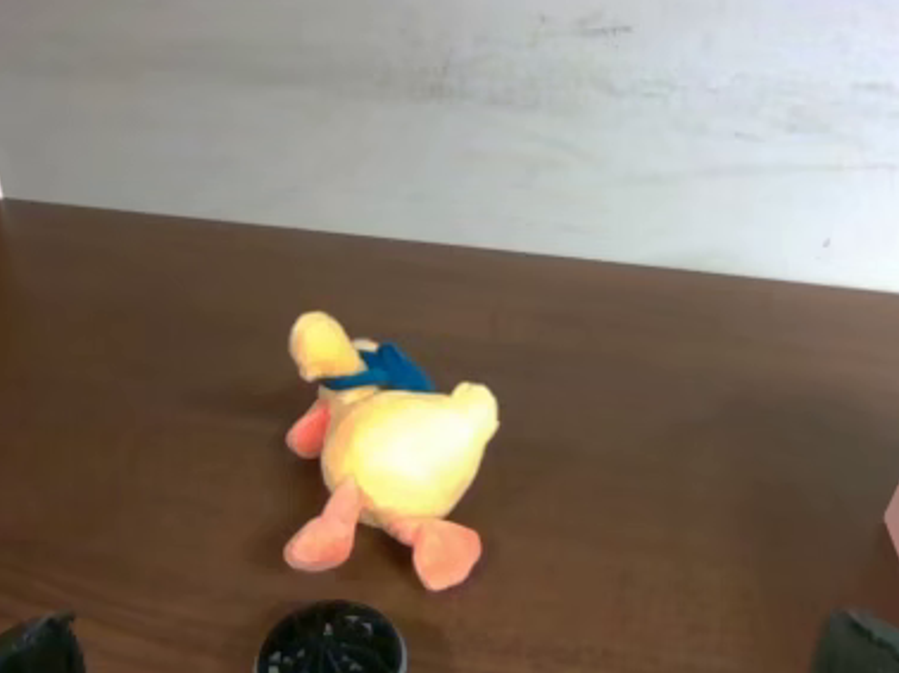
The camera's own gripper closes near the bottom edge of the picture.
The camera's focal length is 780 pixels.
how much to nudge the hand left or right for the yellow plush duck at (393,436)
(in cm) Number only. Use signs: + is right. -2.4
How far should the end effector advance along its axis to be level with the yellow plush duck at (393,436)? (in cm) Number only. 20.9
What's the sideways correction so the jaws line up with the small black round toy at (331,667)? (in cm) Number only. Use signs: + is right. -4.0
wrist view, how much up or down to line the jaws with the small black round toy at (331,667)? (in cm) Number only. Count up as positive. -12.8
How far forward must the end effector still travel before its fingertips draw even with the small black round toy at (331,667)? (in cm) Number only. 12.0
